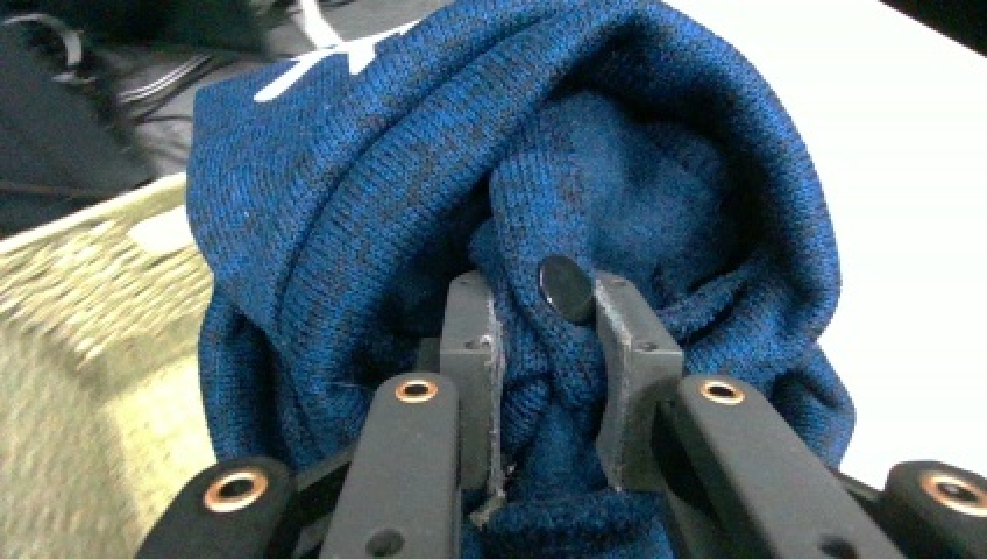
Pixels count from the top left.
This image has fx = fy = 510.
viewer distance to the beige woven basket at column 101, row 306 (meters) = 0.299
